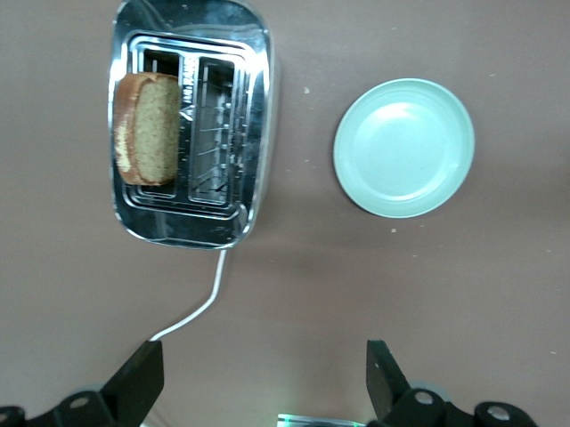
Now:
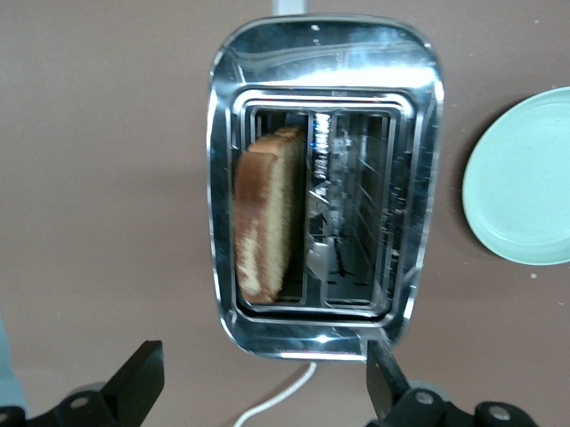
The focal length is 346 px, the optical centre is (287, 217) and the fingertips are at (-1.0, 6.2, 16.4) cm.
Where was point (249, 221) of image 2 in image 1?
[122, 114]
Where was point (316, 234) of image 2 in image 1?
[184, 145]
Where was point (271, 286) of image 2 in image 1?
[142, 170]
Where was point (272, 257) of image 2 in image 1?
[146, 152]
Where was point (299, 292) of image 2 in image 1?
[172, 189]
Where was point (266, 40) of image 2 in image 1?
[152, 1]
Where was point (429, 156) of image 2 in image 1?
[261, 94]
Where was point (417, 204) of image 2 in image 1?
[252, 127]
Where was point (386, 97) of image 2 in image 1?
[231, 50]
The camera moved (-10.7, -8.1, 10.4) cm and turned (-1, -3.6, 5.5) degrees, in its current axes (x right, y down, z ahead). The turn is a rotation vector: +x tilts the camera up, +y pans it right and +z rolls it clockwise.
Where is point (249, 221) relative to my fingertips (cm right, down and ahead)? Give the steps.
Match in image 1: (122, 114)
Lens distortion: small
Corrected for the turn = (122, 114) rotated by (1, 3.6, -5.5) degrees = (138, 125)
Parallax in x = 138 − 249 = -111 px
Pixels from centre = 138 − 287 = -149 px
Depth = (focal length × move right − pixels from centre × move ahead) / parallax = (346 × (-10.7) − (-149) × 10.4) / (-111) = (-3702.2 − (-1549.6)) / (-111) = -2152.6 / (-111) = 19.4 cm
Right of the camera = (x − centre x) × depth / focal length = (249 − 287) × 19.4 / 346 = -2.1 cm
Down from the camera = (y − centre y) × depth / focal length = (221 − 217) × 19.4 / 346 = 0.2 cm
Offset = (right, down, depth) − fingertips = (-2.1, 0.2, 19.4) − (-1.0, 6.2, 16.4) = (-1.1, -6.0, 3.0) cm
Between the fingers? no
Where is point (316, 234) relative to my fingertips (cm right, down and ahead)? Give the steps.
Match in image 1: (184, 145)
Lens distortion: small
Corrected for the turn = (184, 145) rotated by (1, 3.6, -5.5) degrees = (200, 149)
Parallax in x = 200 − 316 = -116 px
Pixels from centre = 200 − 287 = -87 px
Depth = (focal length × move right − pixels from centre × move ahead) / parallax = (346 × (-10.7) − (-87) × 10.4) / (-116) = (-3702.2 − (-904.8)) / (-116) = -2797.4 / (-116) = 24.1 cm
Right of the camera = (x − centre x) × depth / focal length = (316 − 287) × 24.1 / 346 = 2.0 cm
Down from the camera = (y − centre y) × depth / focal length = (234 − 217) × 24.1 / 346 = 1.2 cm
Offset = (right, down, depth) − fingertips = (2.0, 1.2, 24.1) − (-1.0, 6.2, 16.4) = (3.0, -5.0, 7.7) cm
Between the fingers? no
